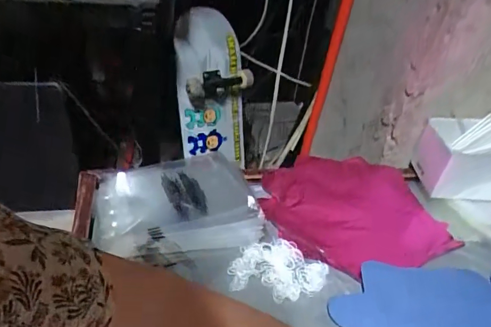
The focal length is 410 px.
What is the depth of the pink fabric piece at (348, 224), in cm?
59.1
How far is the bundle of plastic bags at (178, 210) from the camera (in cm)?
53.7
